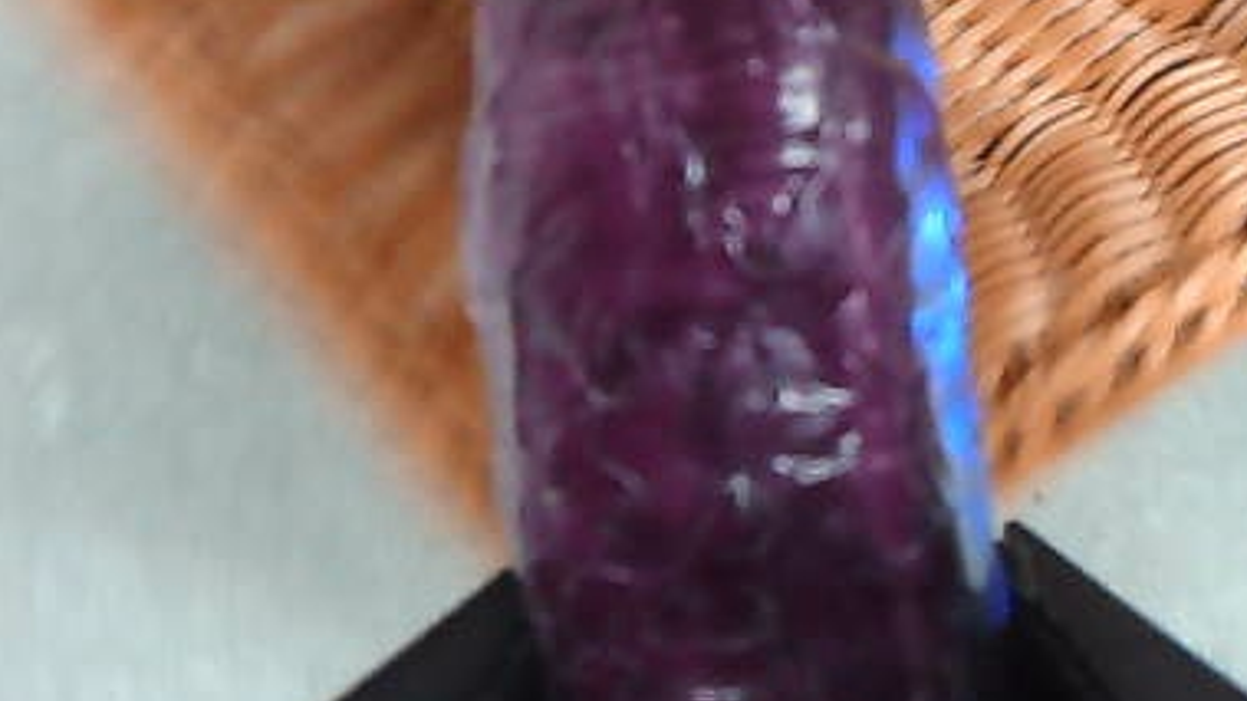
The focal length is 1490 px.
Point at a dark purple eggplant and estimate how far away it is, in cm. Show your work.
Pixel: (718, 307)
Edges: (475, 300), (962, 244)
Size in pixels = √((962 - 475)² + (300 - 244)²) = 490 px
Physical size ≈ 3.3 cm
Distance from the camera = focal length · physical size / size in pixels = 1490 · 3.3 / 490 = 10.0 cm
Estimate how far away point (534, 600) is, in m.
0.104
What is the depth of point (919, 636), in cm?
9.7
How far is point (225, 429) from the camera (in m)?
0.407
